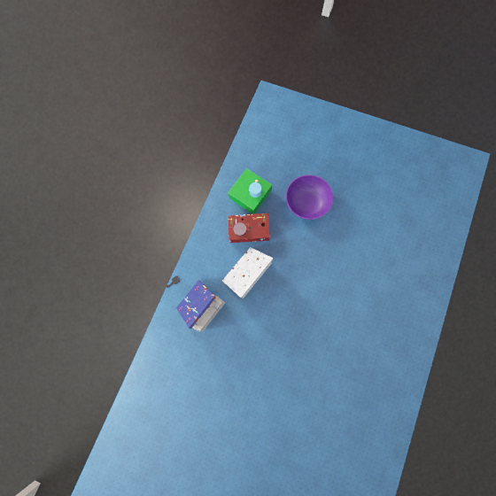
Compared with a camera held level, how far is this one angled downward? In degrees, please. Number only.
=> 78
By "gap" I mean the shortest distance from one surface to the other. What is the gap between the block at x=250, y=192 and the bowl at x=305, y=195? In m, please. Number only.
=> 0.044
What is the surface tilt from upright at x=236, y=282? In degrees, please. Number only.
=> 36
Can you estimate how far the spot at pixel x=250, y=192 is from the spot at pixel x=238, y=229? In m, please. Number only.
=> 0.109
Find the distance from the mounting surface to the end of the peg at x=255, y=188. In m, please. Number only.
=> 0.026
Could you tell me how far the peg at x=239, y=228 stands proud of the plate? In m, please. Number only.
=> 0.014
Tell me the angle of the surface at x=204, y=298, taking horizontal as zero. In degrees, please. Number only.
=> 49
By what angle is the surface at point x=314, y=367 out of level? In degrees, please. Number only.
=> 0
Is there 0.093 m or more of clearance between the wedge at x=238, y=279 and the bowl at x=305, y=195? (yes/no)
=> yes
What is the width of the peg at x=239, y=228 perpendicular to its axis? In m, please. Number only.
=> 0.035
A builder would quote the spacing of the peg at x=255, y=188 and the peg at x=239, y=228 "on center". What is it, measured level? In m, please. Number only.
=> 0.117
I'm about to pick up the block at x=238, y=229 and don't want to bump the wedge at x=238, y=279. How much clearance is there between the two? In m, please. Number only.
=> 0.016
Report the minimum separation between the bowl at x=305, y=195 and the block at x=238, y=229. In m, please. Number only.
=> 0.057
